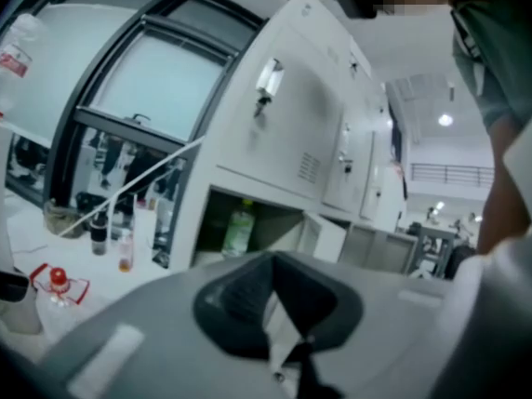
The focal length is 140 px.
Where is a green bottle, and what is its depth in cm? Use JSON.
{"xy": [237, 229], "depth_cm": 36.9}
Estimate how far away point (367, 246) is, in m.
0.443
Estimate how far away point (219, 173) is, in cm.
22.0
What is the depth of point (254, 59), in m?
0.231
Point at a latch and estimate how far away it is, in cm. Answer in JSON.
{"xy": [269, 84], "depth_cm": 25.5}
